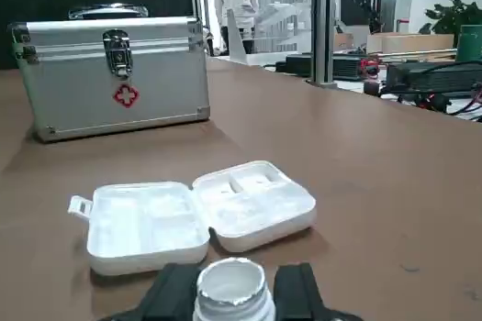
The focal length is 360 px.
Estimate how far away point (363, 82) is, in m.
0.919
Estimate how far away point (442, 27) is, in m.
3.279
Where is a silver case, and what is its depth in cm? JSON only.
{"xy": [72, 83], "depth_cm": 47.8}
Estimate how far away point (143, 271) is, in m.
0.216
